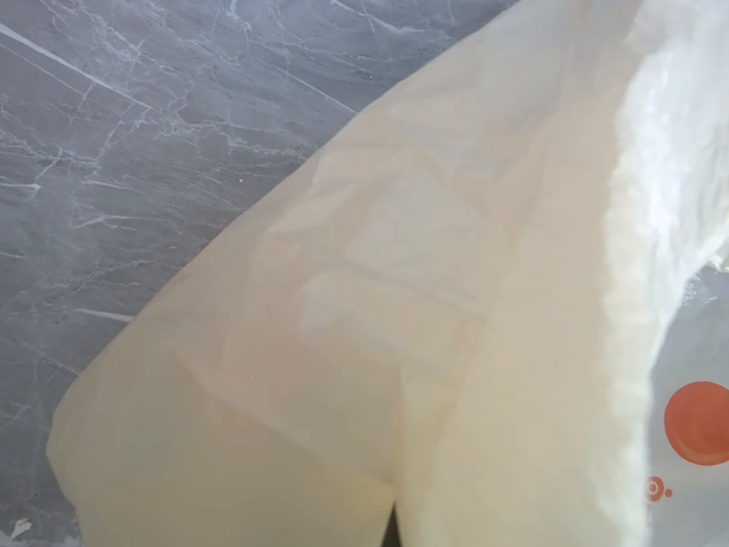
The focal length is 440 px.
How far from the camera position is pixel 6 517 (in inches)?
8.56

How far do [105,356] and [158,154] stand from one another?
110 mm

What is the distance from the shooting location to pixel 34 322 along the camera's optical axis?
0.238m

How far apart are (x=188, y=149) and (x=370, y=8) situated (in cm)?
16.5

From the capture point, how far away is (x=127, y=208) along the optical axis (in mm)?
259

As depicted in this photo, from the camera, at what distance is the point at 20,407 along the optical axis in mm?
229

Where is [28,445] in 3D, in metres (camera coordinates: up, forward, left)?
(-0.074, 0.225, 0.153)

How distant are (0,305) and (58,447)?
0.071 meters

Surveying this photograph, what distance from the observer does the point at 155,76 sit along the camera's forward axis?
282mm

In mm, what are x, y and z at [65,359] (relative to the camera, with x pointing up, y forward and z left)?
(-39, 237, 144)

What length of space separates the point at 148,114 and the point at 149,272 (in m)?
0.090

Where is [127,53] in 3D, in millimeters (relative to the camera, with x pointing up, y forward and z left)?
(124, 283, 140)

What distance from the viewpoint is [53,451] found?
0.226 meters

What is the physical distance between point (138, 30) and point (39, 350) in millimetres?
183

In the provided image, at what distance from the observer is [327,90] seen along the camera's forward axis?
0.299 meters

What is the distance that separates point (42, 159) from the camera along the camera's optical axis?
0.851ft

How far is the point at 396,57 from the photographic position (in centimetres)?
31.6
